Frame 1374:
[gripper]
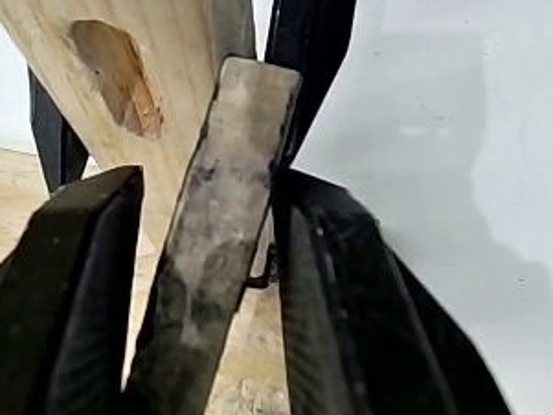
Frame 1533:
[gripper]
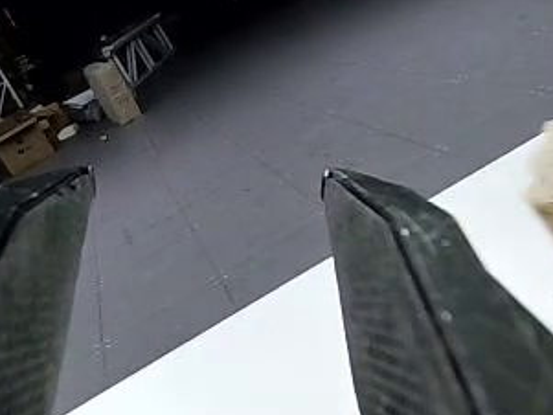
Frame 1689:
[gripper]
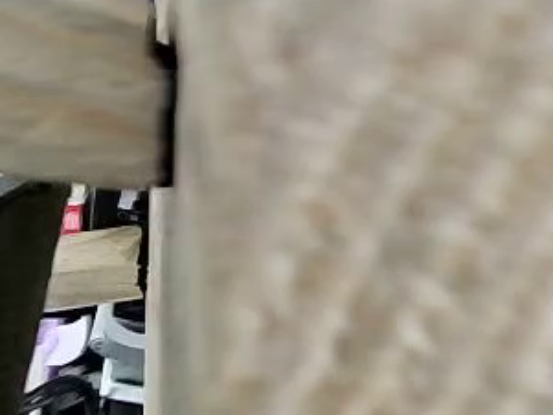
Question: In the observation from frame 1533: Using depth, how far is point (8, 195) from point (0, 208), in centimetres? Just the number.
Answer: 0.4

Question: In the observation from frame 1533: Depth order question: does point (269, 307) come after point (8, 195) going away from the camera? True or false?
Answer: true

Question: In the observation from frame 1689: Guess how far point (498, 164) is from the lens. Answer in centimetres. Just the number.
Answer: 4.7

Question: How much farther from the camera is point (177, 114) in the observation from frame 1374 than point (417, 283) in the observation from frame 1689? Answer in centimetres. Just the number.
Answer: 6.2

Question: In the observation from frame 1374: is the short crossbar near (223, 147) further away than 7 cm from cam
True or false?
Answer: true

